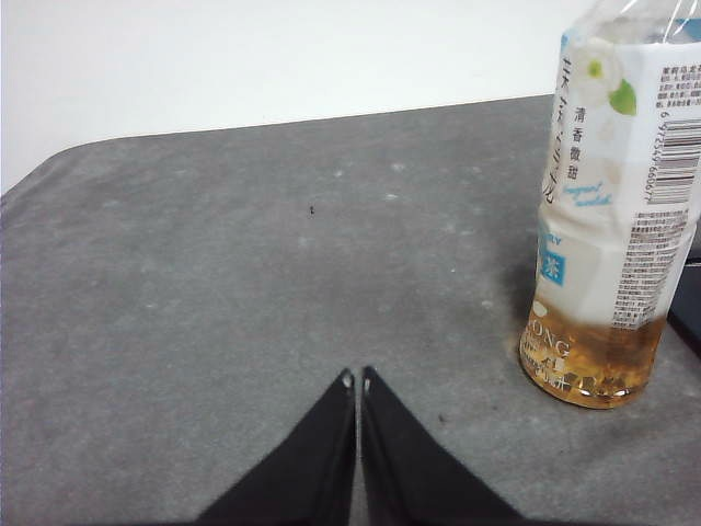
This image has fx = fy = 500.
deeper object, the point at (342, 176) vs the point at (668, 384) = The point at (342, 176)
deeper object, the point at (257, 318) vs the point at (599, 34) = The point at (257, 318)
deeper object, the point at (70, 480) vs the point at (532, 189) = The point at (532, 189)
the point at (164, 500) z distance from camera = 8.9 inches
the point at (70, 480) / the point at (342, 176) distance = 14.0 inches
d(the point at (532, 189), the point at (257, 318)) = 11.0 inches
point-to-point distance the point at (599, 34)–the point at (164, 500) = 10.3 inches
